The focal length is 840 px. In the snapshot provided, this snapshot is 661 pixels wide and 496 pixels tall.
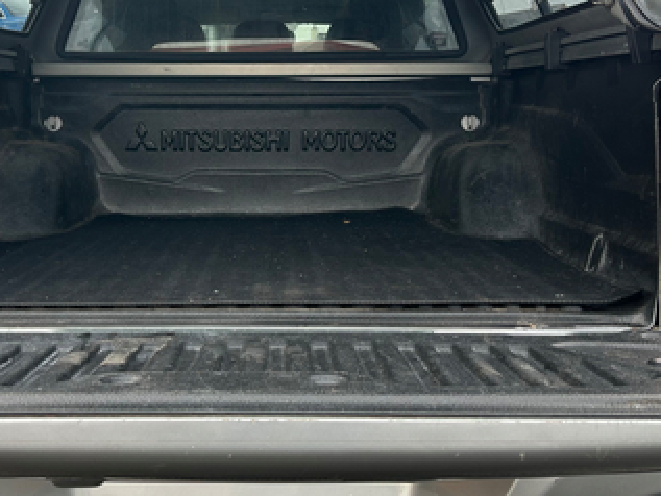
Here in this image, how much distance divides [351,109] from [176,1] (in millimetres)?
862

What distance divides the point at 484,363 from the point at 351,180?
1949 millimetres

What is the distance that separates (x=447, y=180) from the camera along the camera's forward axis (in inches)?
130

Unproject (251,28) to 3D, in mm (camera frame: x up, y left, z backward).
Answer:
(908, 326, -3398)

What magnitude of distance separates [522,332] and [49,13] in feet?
8.14

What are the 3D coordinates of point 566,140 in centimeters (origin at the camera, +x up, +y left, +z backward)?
(34, -72, -267)

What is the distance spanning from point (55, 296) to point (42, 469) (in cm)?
98

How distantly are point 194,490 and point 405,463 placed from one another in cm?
44

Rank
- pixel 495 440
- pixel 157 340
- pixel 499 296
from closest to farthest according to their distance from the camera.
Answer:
pixel 495 440, pixel 157 340, pixel 499 296

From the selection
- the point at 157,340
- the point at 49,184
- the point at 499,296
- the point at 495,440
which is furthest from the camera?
the point at 49,184

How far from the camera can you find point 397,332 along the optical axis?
1.80 meters

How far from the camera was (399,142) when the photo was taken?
350cm

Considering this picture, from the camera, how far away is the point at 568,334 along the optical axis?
1.81 m

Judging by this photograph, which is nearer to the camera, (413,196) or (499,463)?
(499,463)

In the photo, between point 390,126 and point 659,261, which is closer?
point 659,261

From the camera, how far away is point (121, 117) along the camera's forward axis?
3.41 m

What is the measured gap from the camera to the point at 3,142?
10.0 feet

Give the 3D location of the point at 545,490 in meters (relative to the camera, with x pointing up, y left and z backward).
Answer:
(-0.39, -0.35, -1.46)

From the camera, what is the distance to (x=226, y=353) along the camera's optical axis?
1.67 m

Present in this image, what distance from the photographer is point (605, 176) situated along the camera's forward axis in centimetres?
231

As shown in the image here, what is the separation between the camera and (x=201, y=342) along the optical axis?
5.68 feet

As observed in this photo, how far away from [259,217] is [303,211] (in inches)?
7.5

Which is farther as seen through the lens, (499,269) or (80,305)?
(499,269)
